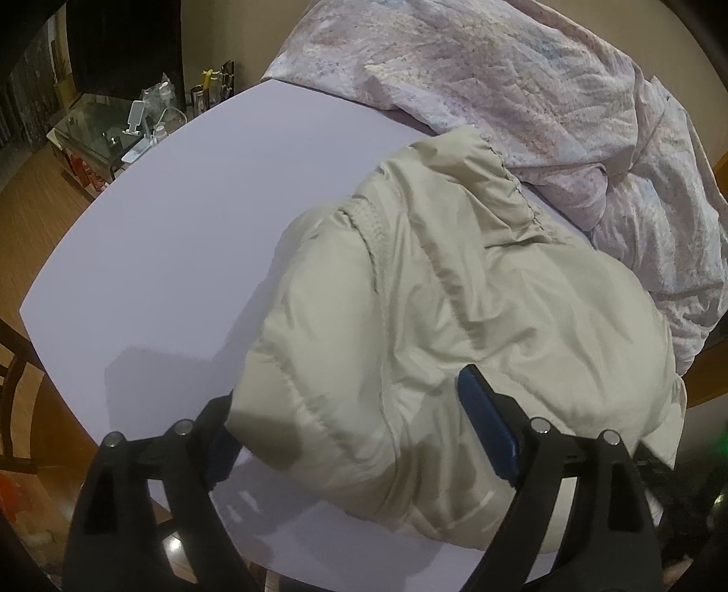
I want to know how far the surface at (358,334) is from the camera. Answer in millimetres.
104 millimetres
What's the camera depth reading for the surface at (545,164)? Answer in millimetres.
299 millimetres
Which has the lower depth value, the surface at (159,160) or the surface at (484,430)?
The surface at (484,430)
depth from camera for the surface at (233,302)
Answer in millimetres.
173 millimetres
